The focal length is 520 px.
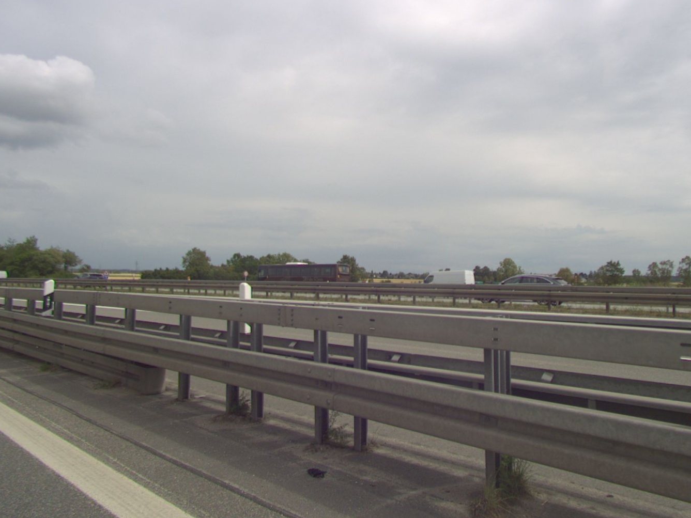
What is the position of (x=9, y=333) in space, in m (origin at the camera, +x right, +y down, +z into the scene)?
(-6.63, 1.43, 10.53)

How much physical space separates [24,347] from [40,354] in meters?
0.69

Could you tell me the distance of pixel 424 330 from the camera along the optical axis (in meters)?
13.0

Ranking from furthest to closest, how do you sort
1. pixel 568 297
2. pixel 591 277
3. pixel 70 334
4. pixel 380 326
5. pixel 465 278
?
pixel 465 278
pixel 591 277
pixel 568 297
pixel 380 326
pixel 70 334

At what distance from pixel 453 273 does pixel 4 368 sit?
134 ft

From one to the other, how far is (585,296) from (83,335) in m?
15.7

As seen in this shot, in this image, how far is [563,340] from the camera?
10786 mm

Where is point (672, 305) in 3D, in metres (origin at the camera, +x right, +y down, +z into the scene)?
(10.30, 1.43, 15.72)

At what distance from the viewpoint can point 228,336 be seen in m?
12.1

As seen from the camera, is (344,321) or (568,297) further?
(568,297)

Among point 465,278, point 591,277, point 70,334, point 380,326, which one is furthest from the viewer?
point 465,278

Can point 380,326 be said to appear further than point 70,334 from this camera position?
Yes

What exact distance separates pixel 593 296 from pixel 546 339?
7523 millimetres

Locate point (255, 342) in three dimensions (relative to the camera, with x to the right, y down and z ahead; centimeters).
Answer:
(-190, 174, 1114)

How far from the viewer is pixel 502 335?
11.7 metres

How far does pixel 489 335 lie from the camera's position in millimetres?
11860

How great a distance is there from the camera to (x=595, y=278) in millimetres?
22199

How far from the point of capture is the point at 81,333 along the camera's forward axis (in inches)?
267

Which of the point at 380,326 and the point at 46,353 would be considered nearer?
the point at 46,353

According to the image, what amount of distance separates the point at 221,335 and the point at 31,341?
4.42 m

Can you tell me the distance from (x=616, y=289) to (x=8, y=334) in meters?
16.9

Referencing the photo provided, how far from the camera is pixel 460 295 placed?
20628 millimetres

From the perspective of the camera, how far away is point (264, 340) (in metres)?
11.2
